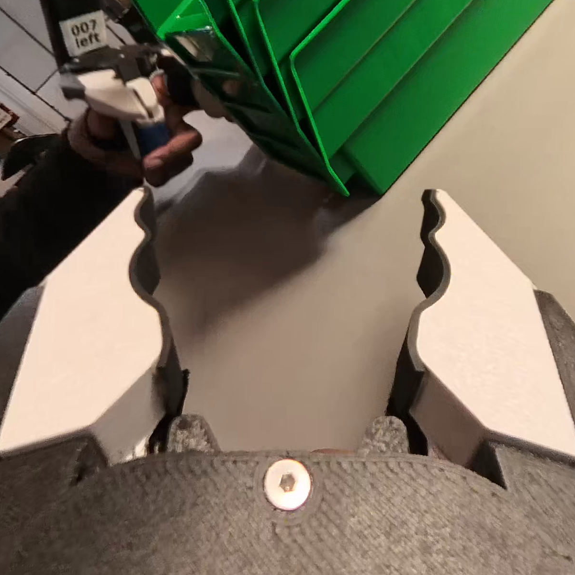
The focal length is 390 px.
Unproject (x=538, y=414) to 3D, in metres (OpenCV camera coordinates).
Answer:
(0.042, 0.020, 0.068)

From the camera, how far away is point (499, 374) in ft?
0.24

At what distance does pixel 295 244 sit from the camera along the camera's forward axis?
244 millimetres

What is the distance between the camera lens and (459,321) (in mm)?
82

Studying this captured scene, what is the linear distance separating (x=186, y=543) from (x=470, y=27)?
0.793 ft

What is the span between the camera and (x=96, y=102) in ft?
0.78

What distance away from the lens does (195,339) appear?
258 millimetres

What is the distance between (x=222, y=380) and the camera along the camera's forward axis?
226mm

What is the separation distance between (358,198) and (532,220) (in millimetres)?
94

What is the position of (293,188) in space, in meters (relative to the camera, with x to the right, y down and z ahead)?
(0.005, -0.075, 0.274)

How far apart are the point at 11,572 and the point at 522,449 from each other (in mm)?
69

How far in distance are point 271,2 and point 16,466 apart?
0.15 metres

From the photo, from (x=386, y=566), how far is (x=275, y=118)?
0.16 metres

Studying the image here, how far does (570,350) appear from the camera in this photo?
0.255 feet

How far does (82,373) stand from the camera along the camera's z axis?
72 mm

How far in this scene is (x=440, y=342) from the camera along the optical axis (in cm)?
7.8

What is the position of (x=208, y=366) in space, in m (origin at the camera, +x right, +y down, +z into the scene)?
(-0.045, 0.043, 0.238)
